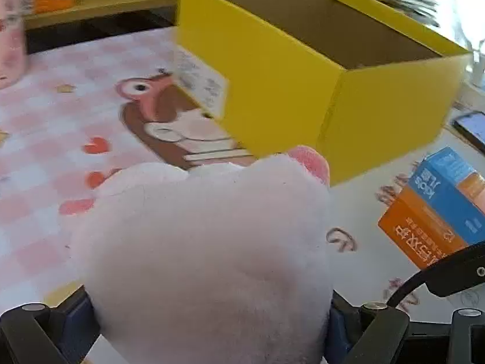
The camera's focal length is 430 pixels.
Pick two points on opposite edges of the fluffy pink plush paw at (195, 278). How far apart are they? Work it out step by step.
Physical span ≈ 7.0 cm
Edges: (83, 284), (331, 272)
Span in the image = √((331 - 83)² + (284 - 272)²) = 248 px
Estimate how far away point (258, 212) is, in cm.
10.9
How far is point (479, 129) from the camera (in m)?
0.495
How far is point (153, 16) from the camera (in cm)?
68.6
